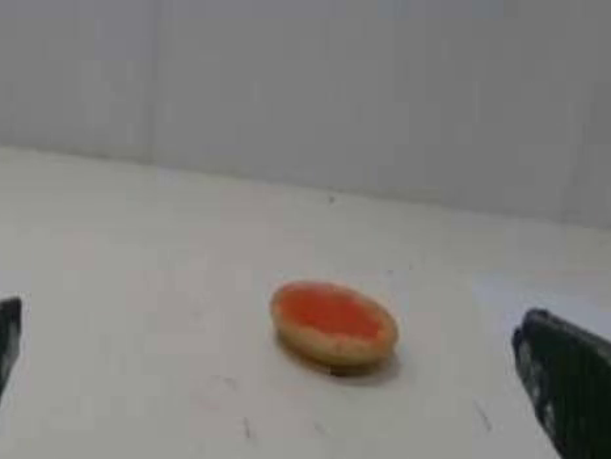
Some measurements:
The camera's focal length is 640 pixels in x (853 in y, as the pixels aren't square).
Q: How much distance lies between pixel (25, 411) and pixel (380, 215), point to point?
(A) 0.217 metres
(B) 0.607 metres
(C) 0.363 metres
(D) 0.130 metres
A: (C) 0.363 metres
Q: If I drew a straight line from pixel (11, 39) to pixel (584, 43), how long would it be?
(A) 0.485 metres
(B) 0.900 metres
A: (A) 0.485 metres
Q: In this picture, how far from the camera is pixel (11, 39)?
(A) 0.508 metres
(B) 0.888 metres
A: (A) 0.508 metres
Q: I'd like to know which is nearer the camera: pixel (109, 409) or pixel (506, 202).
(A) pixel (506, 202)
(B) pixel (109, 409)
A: (B) pixel (109, 409)
